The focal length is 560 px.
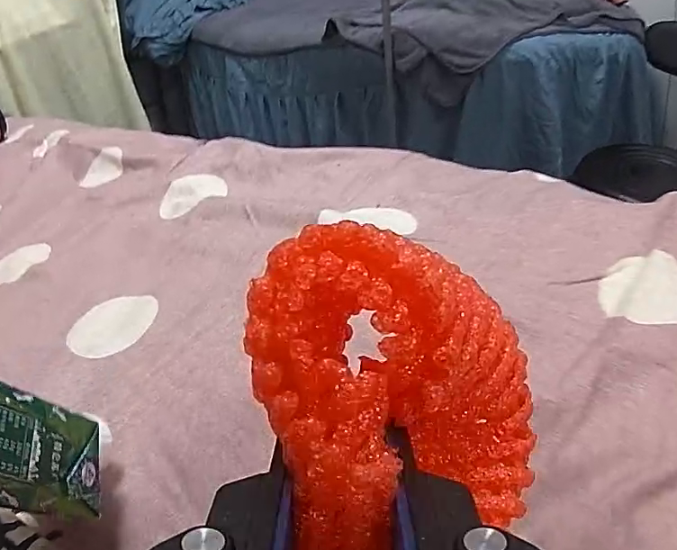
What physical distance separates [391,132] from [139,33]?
1201 mm

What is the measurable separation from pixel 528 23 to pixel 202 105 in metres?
1.22

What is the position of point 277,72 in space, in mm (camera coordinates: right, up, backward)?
(-144, 482, -1252)

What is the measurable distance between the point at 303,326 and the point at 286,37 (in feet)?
3.99

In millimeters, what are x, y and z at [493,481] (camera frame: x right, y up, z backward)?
(36, -47, -117)

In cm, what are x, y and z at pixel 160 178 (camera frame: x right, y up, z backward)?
(-18.7, 10.3, -56.0)

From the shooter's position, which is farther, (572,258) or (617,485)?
(572,258)

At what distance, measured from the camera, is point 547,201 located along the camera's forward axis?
14.56 inches

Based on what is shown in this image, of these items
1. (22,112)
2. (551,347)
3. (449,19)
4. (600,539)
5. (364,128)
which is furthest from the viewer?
(22,112)

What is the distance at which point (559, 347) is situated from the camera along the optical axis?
0.26 m

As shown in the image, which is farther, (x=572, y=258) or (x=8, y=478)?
(x=572, y=258)

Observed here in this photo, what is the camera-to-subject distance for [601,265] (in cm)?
29.8

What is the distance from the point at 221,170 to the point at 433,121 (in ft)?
1.62

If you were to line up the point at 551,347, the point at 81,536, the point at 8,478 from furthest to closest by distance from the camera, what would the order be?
the point at 551,347 > the point at 81,536 > the point at 8,478

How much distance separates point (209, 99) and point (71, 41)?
50.3 centimetres

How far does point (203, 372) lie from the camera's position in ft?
0.98

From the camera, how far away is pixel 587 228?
1.082 ft

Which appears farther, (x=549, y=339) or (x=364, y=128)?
(x=364, y=128)

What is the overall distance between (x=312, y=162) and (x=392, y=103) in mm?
496

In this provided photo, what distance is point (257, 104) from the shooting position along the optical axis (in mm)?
1405

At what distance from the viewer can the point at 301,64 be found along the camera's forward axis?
114.3 cm

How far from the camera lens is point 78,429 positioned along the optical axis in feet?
0.67

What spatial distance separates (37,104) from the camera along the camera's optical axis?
1.36m
